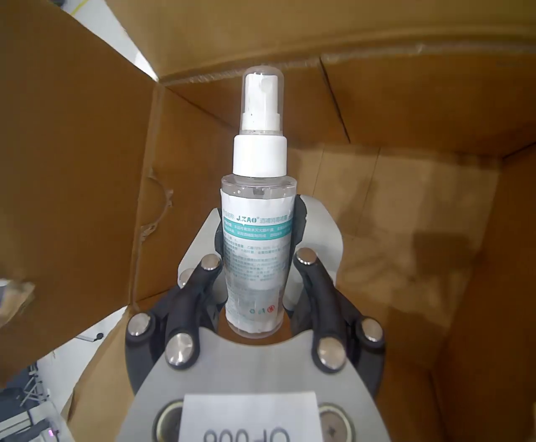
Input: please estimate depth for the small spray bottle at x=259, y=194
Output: It's about 9.1 cm away.
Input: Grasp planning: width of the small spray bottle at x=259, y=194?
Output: 3.5 cm or so.
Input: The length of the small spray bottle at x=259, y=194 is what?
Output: It comes to about 14.3 cm.
